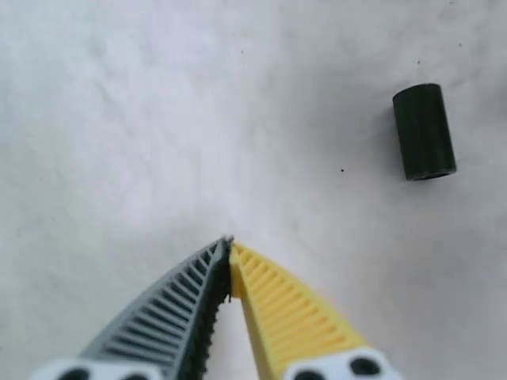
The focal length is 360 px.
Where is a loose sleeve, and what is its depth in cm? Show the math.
Location: (424, 131)
Endpoints: (414, 86), (432, 178)
Apparent size = sqrt((432 - 414)^2 + (178 - 86)^2) = 94 px
True size: about 3.8 cm
Depth = focal length * true size / apparent size = 360 * 3.8 / 94 = 14.6 cm
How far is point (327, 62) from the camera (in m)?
0.165
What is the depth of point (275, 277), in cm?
11.2
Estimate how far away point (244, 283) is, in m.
0.110
